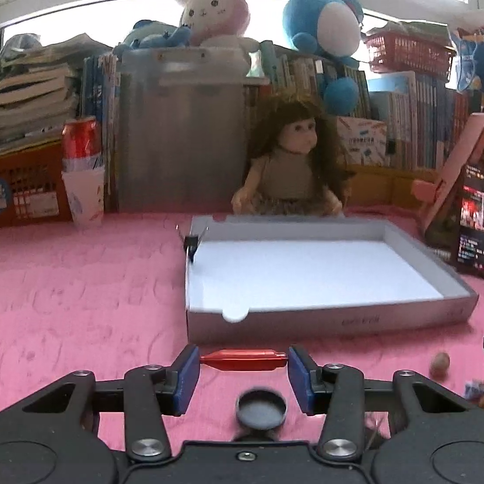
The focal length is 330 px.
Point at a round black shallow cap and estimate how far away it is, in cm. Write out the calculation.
Location: (260, 409)
Edge pixels: (236, 409), (286, 409)
Span in the image = 286 - 236 = 50 px
Physical span ≈ 3.2 cm
Distance = focal length * physical span / span in the image = 330 * 3.2 / 50 = 21.1 cm
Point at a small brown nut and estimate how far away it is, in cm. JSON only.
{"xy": [440, 362], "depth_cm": 23.0}
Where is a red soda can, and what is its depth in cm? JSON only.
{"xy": [80, 134], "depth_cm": 42.1}
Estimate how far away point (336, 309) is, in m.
0.260
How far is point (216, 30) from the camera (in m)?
0.524
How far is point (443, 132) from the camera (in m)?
0.621
